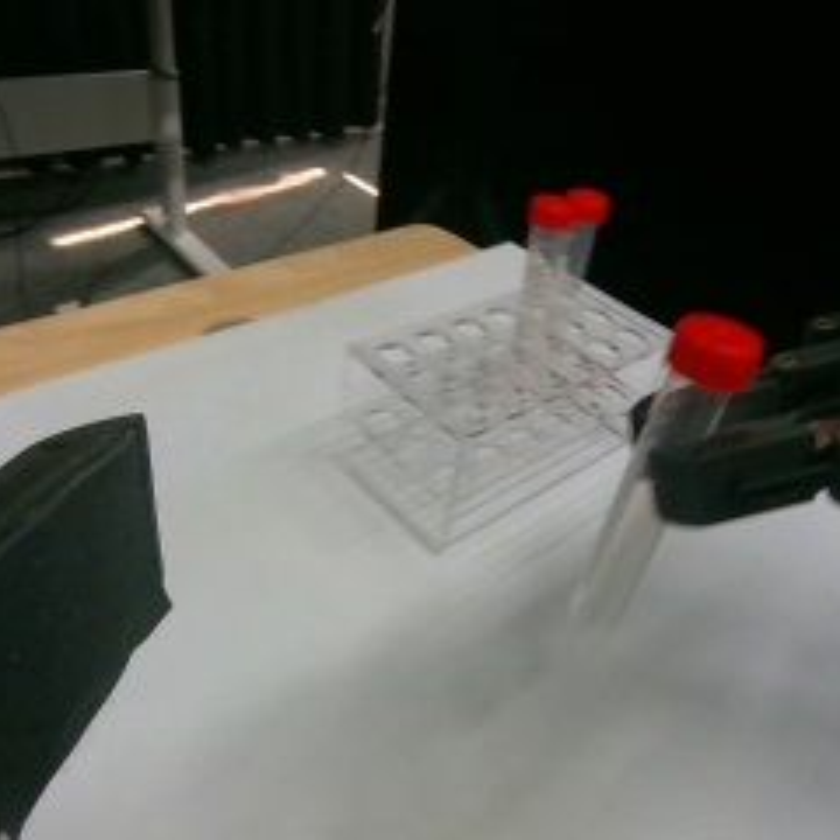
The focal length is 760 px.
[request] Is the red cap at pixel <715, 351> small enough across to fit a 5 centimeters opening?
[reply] Yes
